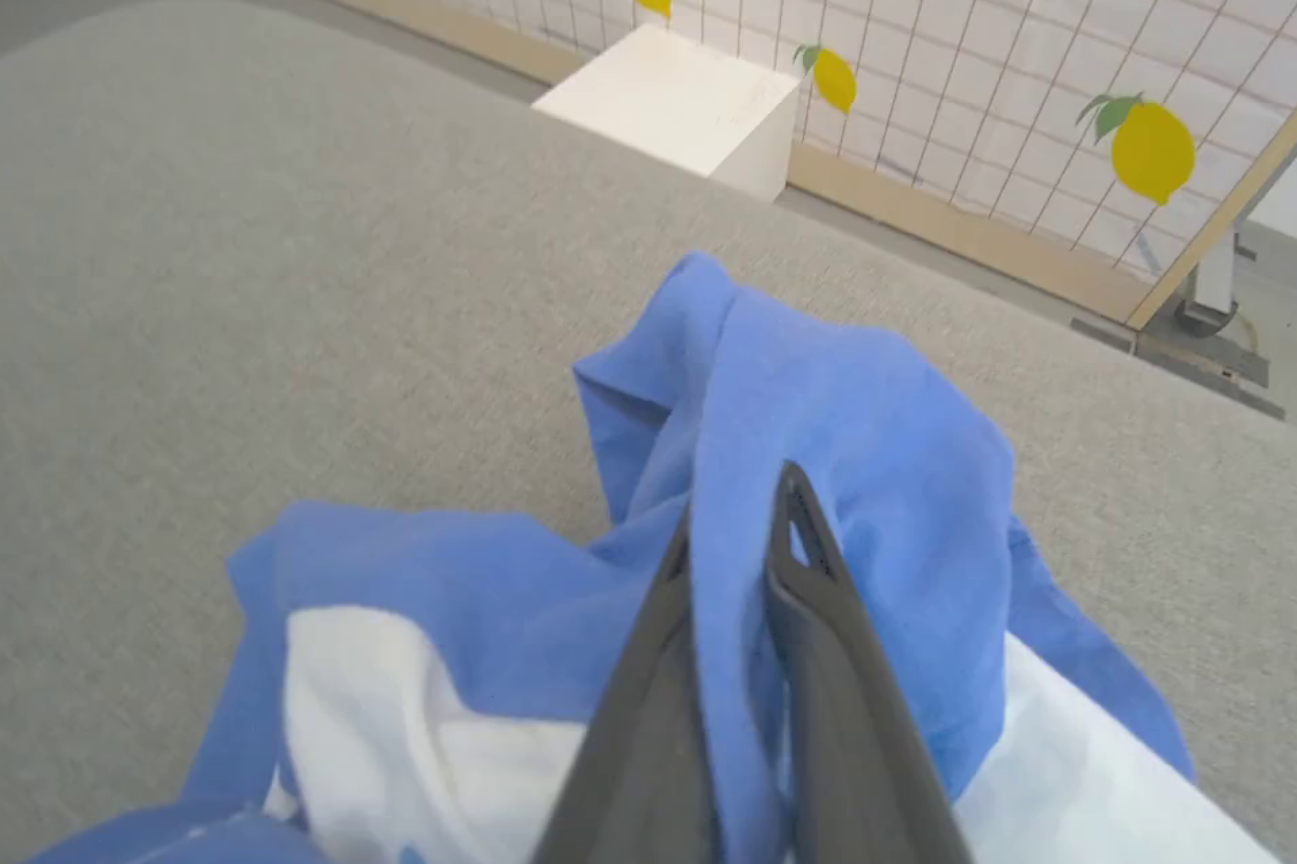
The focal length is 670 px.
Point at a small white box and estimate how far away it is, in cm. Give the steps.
Position in the image: (669, 96)
Edges: (589, 63), (791, 143)
Size in the image = √((791 - 589)² + (143 - 63)²) = 217 px
Actual size ≈ 25.7 cm
Depth = focal length · actual size / size in the image = 670 · 25.7 / 217 = 79.4 cm
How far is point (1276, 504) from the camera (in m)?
0.245
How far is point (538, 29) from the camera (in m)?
0.935
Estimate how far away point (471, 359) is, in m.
0.246
